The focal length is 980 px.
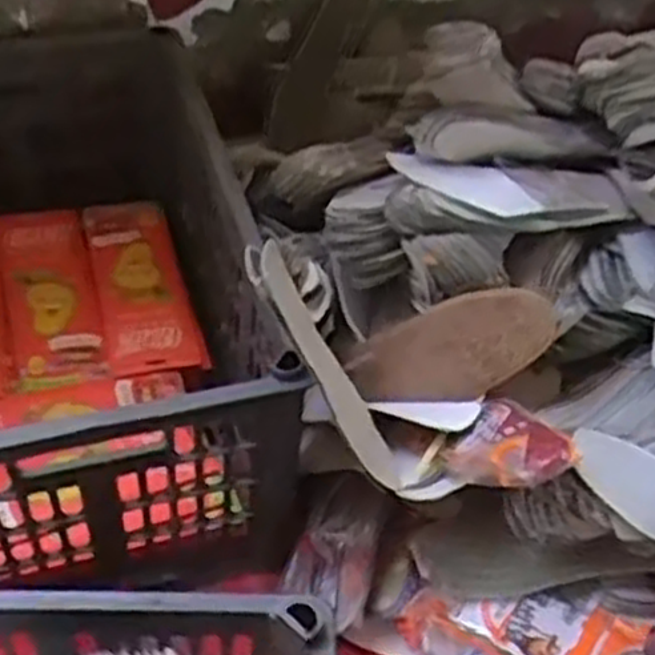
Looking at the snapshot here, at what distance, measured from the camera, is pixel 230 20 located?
117.0 cm

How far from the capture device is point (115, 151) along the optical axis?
109.7 centimetres

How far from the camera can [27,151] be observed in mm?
1083

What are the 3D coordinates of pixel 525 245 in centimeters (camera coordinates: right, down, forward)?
(18.0, -7.3, 91.0)

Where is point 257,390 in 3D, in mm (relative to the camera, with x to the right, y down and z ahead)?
(-51, 47, 710)

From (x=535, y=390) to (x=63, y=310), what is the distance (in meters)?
0.486

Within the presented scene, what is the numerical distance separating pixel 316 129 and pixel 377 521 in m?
0.522

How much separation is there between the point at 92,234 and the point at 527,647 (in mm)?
659

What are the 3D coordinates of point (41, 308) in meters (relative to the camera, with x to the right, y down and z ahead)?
(-0.296, -0.019, 1.019)

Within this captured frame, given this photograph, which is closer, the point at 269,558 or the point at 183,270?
the point at 269,558

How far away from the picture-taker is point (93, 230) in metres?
1.120

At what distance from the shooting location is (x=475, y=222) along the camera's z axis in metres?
0.846

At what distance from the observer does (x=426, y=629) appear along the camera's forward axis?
80.2cm

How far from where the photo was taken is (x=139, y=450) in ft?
2.401

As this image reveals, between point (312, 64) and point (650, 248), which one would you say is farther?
point (312, 64)

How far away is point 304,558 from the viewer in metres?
0.835

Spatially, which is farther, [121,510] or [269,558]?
[269,558]

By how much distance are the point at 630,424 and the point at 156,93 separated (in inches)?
23.55

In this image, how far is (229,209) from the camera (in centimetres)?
88.1

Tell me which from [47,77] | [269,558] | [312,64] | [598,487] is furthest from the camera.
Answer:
[312,64]

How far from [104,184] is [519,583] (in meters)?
0.637

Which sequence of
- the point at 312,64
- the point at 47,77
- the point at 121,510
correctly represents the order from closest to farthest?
the point at 121,510 < the point at 47,77 < the point at 312,64

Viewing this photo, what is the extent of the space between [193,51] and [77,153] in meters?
0.201
